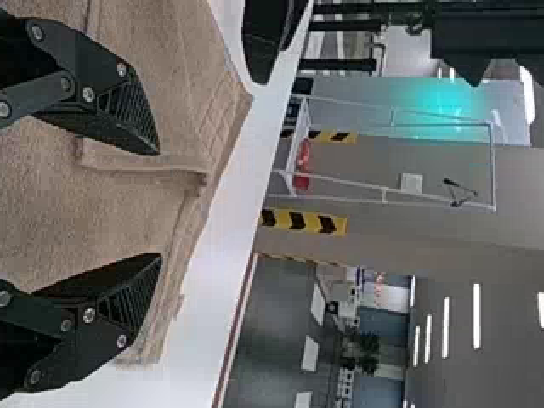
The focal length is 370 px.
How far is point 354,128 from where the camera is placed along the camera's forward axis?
2482 mm

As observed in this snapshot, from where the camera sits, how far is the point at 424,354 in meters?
9.993

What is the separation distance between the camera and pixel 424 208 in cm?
211.1

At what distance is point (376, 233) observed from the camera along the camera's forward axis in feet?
7.019

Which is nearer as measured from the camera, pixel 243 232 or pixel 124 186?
pixel 124 186

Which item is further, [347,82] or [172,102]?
[347,82]

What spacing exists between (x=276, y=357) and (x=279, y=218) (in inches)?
103.66

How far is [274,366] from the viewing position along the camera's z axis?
4311mm

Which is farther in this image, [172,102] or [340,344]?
[340,344]

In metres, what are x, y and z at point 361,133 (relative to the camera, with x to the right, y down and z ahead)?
(0.604, -0.476, 2.458)

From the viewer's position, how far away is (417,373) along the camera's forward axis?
10.902 meters

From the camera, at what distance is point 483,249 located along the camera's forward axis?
2016mm

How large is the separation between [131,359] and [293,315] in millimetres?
4920

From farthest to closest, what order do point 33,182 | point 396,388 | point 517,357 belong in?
1. point 396,388
2. point 517,357
3. point 33,182

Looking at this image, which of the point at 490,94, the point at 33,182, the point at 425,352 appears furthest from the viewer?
the point at 425,352

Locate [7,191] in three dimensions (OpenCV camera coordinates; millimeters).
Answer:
(-134, -6, 193)

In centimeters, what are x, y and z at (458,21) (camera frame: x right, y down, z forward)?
(95.0, -93.3, 181.7)

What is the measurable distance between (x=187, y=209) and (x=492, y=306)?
5868 millimetres

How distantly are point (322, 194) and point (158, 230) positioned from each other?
78.14 inches

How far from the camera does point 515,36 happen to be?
1.703 metres

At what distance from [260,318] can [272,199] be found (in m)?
1.691

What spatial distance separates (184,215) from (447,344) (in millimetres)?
8532

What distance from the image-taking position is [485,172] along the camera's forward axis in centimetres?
213.8
